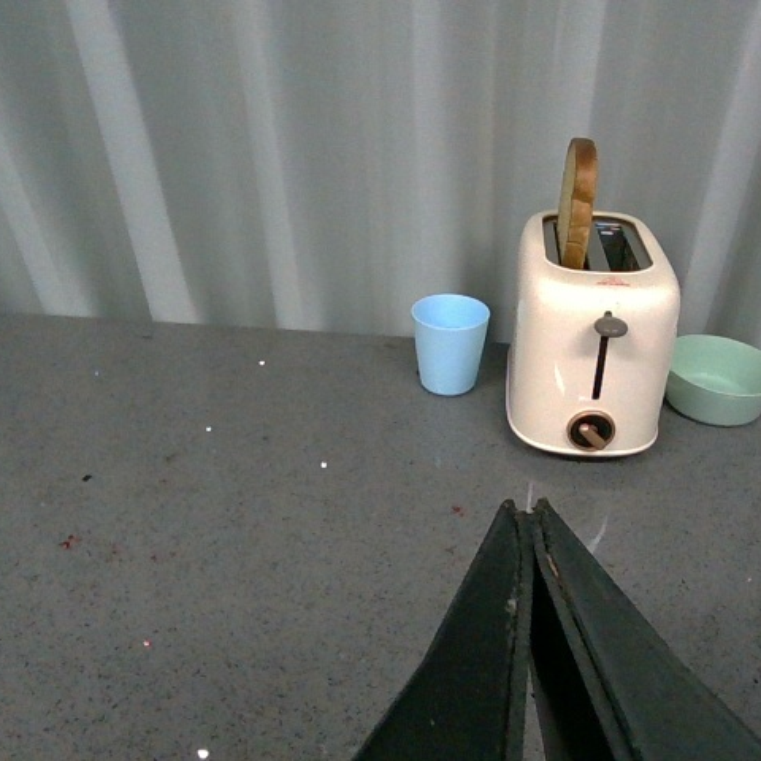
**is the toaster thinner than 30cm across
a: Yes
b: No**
a

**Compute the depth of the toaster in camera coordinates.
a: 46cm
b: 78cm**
a

